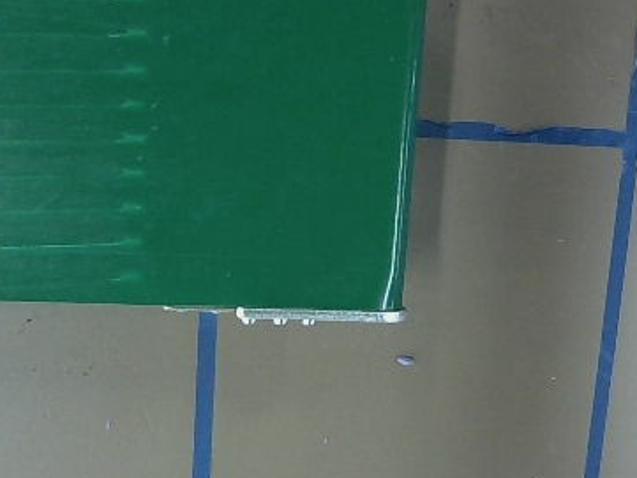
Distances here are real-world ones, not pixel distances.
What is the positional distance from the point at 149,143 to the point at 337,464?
22.2 centimetres

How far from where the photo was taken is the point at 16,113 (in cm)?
34.2

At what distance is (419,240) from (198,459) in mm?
173

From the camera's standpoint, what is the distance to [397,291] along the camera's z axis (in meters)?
0.380

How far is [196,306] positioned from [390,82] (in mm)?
132

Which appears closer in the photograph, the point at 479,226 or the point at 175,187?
the point at 175,187

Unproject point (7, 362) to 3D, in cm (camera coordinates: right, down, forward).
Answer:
(-16.2, 6.5, 42.6)

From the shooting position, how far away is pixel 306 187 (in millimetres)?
366

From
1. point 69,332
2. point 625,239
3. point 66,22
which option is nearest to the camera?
point 66,22

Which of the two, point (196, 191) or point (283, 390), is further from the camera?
point (283, 390)

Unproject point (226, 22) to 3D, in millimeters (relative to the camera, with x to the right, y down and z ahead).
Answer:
(-39, -92, 350)

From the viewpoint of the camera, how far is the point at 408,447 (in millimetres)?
471

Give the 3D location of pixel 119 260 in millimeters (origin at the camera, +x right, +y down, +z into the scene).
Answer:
(-87, 9, 356)

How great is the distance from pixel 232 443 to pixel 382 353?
98 millimetres

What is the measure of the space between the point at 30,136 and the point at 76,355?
13.6 cm

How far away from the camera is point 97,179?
351 millimetres

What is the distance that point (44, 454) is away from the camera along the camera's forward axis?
0.437 meters

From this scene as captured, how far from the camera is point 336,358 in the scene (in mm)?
456

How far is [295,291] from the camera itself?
37.0cm

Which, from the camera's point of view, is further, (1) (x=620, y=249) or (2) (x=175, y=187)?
(1) (x=620, y=249)

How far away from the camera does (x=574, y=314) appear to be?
476 mm

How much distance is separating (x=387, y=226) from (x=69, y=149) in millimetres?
143

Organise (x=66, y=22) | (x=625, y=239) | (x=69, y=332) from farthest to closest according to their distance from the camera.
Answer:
(x=625, y=239) → (x=69, y=332) → (x=66, y=22)
